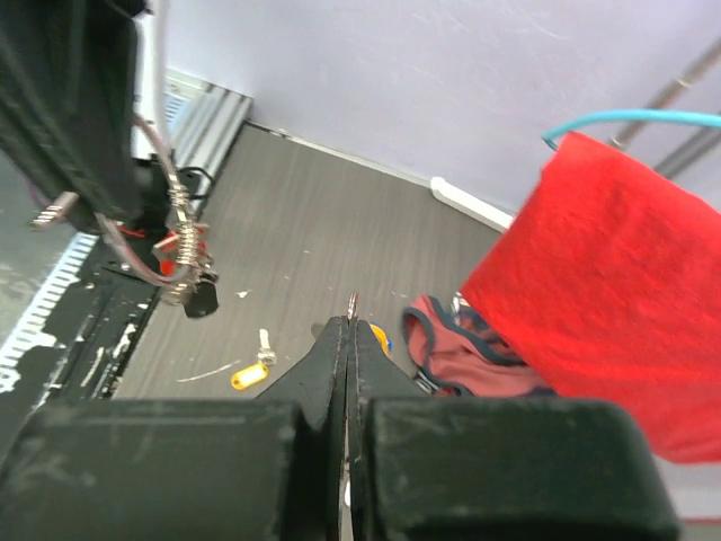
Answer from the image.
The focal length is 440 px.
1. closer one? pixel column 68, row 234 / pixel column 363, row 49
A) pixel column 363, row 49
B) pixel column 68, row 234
B
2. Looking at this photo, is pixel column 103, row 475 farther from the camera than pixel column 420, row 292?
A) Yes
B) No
B
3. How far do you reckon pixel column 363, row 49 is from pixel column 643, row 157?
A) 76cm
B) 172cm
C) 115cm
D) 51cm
D
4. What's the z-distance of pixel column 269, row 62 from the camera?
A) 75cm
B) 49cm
A
